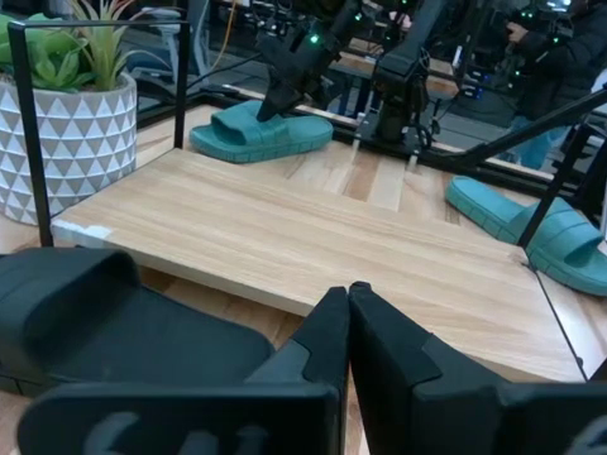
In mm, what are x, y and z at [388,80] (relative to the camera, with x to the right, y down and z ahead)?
(141, -243, 676)

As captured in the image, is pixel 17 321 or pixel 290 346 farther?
pixel 17 321

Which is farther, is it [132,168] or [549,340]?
[132,168]

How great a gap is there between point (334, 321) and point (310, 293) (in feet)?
0.727

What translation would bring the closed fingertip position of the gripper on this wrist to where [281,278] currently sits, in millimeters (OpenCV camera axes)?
(-28, 18, 199)

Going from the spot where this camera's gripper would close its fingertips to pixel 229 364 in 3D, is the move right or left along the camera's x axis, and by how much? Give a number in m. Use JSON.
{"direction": "left", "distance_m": 0.056}

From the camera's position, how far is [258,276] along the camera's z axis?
0.306 metres

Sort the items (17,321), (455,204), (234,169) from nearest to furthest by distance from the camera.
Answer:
(17,321) < (234,169) < (455,204)

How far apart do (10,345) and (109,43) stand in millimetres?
261

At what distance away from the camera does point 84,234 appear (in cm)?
30.5

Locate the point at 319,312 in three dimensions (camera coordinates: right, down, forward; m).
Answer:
(0.003, 0.018, 0.086)

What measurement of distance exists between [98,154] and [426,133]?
578 mm

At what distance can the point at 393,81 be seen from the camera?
0.668 metres

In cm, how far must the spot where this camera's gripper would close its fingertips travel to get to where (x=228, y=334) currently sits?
18.0

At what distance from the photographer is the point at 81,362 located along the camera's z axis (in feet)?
0.767

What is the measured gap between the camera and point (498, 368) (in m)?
0.277

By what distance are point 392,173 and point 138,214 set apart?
44.9cm

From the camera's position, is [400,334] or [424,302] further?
[424,302]

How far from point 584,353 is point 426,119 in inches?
19.39

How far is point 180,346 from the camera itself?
0.256 metres

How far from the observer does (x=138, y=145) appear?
22.52 inches

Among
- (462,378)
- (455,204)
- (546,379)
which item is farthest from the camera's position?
(455,204)

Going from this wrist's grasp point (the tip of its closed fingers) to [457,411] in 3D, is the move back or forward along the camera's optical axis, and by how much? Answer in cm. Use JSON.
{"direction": "back", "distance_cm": 6.4}

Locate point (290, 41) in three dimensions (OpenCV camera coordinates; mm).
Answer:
(-18, -253, 557)

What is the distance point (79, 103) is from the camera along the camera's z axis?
32.9cm

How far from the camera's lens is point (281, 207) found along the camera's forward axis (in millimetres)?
404

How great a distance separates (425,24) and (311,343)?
702mm
